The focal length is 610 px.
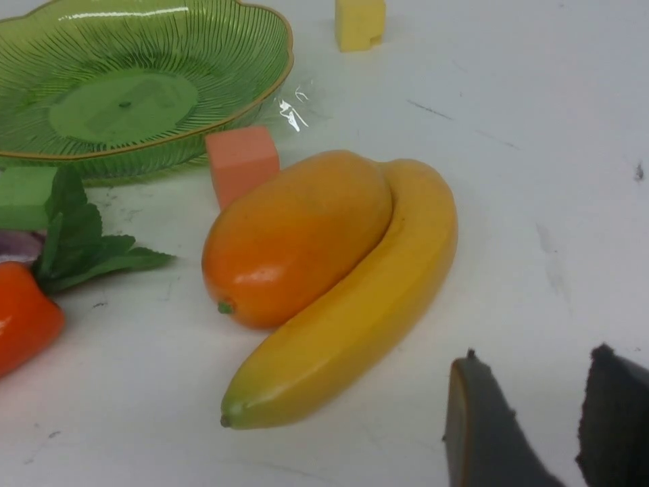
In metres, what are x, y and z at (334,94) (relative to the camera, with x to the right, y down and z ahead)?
(0.007, -0.106, 0.439)

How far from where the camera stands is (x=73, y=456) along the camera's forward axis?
0.763 feet

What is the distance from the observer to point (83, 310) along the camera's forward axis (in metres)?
0.290

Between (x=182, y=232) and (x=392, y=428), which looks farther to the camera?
(x=182, y=232)

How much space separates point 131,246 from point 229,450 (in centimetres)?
12.2

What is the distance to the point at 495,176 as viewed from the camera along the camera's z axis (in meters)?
0.360

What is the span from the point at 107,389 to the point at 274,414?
81 millimetres

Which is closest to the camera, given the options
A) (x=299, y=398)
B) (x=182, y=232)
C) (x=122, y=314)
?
(x=299, y=398)

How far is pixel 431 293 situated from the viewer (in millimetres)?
267

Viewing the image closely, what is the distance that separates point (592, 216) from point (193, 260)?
0.693 ft

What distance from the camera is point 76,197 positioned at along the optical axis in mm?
325

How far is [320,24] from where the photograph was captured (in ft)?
1.726

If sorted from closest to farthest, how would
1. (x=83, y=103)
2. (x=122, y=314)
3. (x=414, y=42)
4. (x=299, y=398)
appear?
(x=299, y=398) < (x=122, y=314) < (x=83, y=103) < (x=414, y=42)

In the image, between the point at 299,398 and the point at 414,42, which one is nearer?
the point at 299,398

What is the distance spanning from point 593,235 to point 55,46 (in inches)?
15.64

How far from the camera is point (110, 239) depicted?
0.982 feet

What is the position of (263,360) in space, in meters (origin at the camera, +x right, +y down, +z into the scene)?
(-0.023, 0.044, 0.227)

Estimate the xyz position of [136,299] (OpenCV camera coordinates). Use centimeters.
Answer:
(-9.1, 2.7, 29.4)

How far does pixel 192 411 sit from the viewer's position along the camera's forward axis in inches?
9.72

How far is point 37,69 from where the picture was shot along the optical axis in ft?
1.476

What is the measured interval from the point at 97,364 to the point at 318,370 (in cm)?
10.7

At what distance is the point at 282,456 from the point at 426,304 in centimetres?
8.8

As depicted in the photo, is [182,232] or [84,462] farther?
[182,232]
